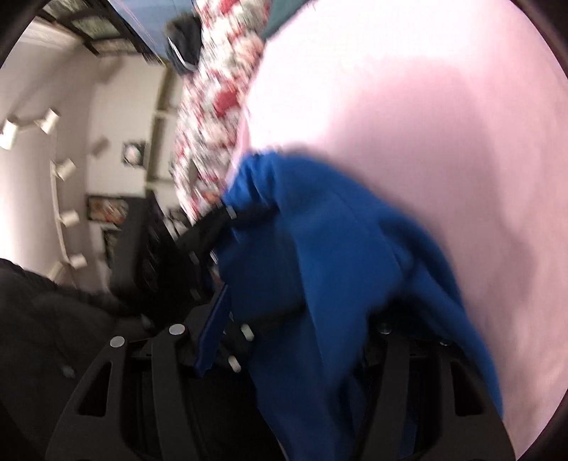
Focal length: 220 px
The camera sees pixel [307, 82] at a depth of 19.9 centimetres.
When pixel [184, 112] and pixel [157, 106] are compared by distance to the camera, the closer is pixel [184, 112].
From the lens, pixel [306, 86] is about 20.2 centimetres away.
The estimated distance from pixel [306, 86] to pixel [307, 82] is 0.5 centimetres.
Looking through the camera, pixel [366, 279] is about 8.8 centimetres away.
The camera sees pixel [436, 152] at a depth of 8.0 centimetres.
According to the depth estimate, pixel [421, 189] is 8.9 centimetres from the camera.
